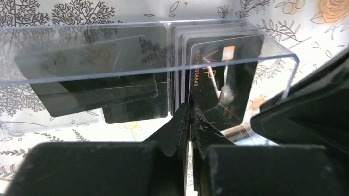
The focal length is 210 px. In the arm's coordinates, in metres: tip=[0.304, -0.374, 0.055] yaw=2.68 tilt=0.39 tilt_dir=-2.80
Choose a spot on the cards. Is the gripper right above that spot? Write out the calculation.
Cards: at (219, 78)
Spot straight below the gripper: (183, 93)
Error right in the image ≈ 0.024 m
Error up in the image ≈ 0.016 m
Image right, in the arm's axes = (cos(yaw), sin(yaw)) = (cos(2.68), sin(2.68)) = (-0.895, 0.445)
Image up, in the arm's axes = (-sin(yaw), cos(yaw)) = (-0.445, -0.895)
Move = error right × image right + error up × image up = 0.024 × (-0.895, 0.445) + 0.016 × (-0.445, -0.895) = (-0.029, -0.004) m
New position = tip + move = (0.304, -0.374) + (-0.029, -0.004) = (0.275, -0.378) m
Length of the move = √((-0.029)² + (-0.004)²) = 0.029 m
Lined up (within 0.02 m)? 0.029 ≥ 0.02, so no
